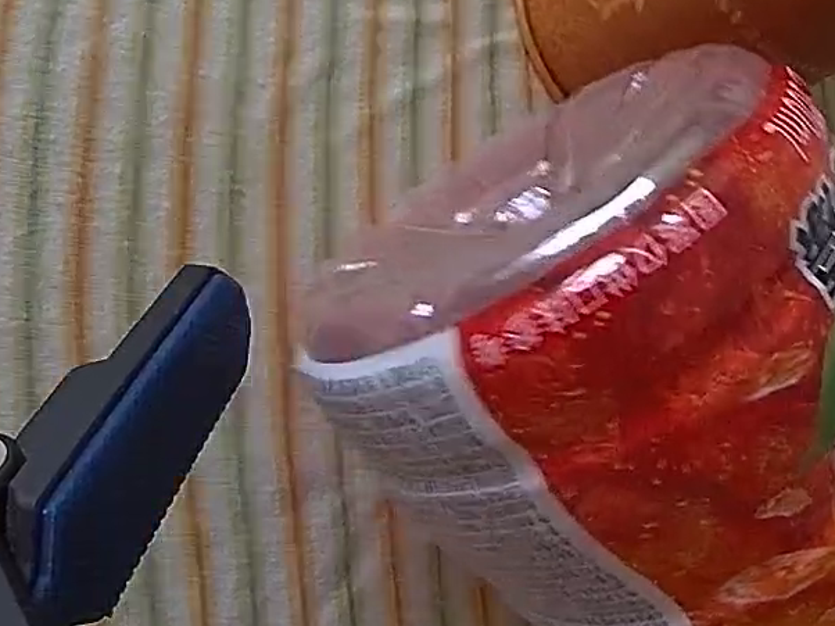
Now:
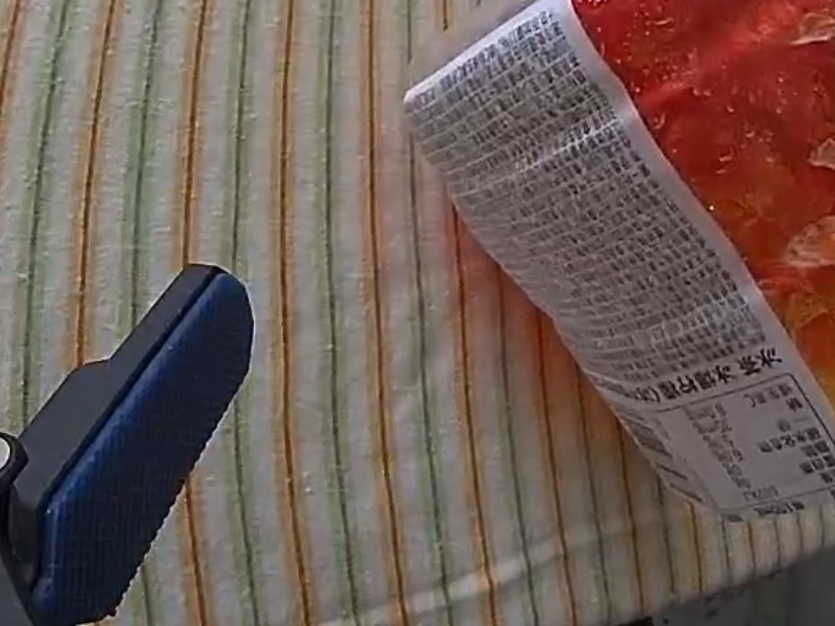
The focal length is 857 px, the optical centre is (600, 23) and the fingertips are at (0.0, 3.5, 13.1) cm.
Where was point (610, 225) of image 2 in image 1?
[520, 559]
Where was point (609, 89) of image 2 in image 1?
[510, 454]
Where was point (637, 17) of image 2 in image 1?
[541, 388]
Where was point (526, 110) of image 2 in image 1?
[413, 451]
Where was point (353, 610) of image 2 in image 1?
out of view
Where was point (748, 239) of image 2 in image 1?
[676, 584]
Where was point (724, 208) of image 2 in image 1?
[649, 564]
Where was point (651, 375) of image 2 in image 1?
out of view
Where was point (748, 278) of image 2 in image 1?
[676, 610]
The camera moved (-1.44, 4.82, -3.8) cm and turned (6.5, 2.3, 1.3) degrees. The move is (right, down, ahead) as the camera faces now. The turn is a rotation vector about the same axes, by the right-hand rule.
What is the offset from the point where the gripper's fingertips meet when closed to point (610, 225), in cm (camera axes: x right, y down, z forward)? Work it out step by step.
In image 1: (520, 559)
Lens distortion: too large to triangulate
Depth by eye ≈ 12.6 cm
Right of the camera = (x - centre x) * depth / focal length = (610 - 600) * 12.6 / 857 = 0.1 cm
Down from the camera = (y - centre y) * depth / focal length = (225 - 23) * 12.6 / 857 = 3.0 cm
From the fingertips = (right, down, depth) - fingertips = (0.1, 3.0, 12.6) - (0.0, 3.5, 13.1) = (0.1, -0.5, -0.5) cm
Between the fingers? yes
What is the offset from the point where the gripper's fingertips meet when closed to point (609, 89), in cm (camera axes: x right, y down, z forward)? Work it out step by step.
In image 1: (510, 454)
Lens distortion: significant, but it mostly cancels in the depth
Without the rotation = (510, 454) rotated by (-6.5, -2.3, -1.3) degrees = (479, 589)
Parallax in y = 589 - 89 = 500 px
Pixels from centre = 589 - 23 = 566 px
Depth = (focal length * move down - pixels from centre * move ahead) / parallax = (857 * 4.82 - 566 * (-3.8)) / 500 = (4130.74 - (-2150.8)) / 500 = 6281.54 / 500 = 12.6 cm
Right of the camera = (x - centre x) * depth / focal length = (609 - 600) * 12.6 / 857 = 0.1 cm
Down from the camera = (y - centre y) * depth / focal length = (89 - 23) * 12.6 / 857 = 1.0 cm
From the fingertips = (right, down, depth) - fingertips = (0.1, 1.0, 12.6) - (0.0, 3.5, 13.1) = (0.1, -2.5, -0.5) cm
Between the fingers? no
